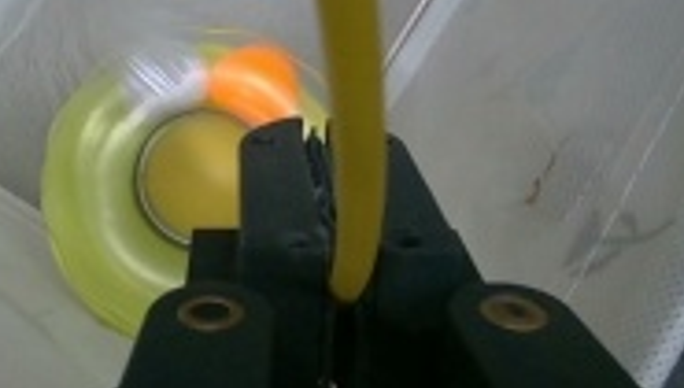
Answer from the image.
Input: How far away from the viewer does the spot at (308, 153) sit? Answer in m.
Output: Approximately 0.115 m.
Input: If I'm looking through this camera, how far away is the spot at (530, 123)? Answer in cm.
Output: It's 19.4 cm away.
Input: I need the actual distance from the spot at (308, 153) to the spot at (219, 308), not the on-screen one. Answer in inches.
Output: Straight line: 1.7 in.
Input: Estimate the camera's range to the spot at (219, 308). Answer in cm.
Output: Close to 7.7 cm.
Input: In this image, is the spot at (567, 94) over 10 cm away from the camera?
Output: yes
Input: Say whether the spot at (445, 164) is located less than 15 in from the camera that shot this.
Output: yes
